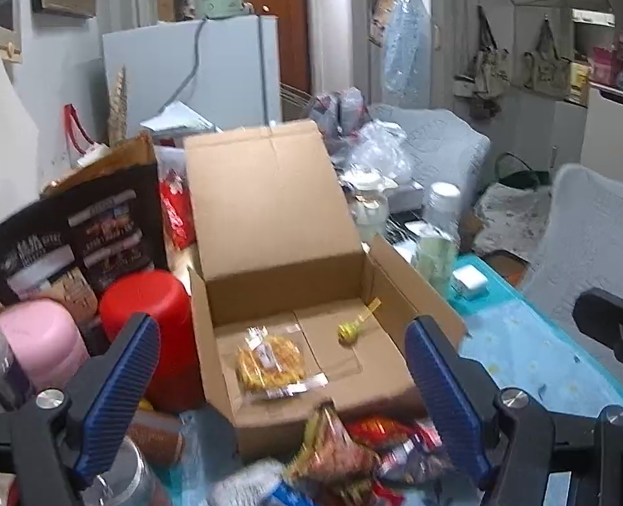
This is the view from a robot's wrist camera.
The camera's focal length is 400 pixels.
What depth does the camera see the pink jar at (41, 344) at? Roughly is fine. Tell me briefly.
Depth: 31 cm.

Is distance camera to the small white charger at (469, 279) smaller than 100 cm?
Yes.

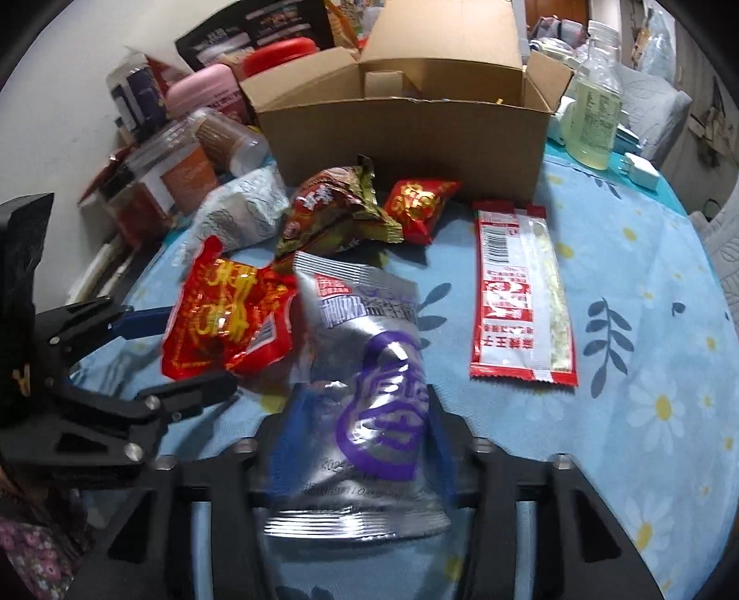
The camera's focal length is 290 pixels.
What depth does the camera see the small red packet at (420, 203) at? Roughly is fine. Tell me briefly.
Depth: 16 cm.

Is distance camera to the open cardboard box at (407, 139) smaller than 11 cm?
No.

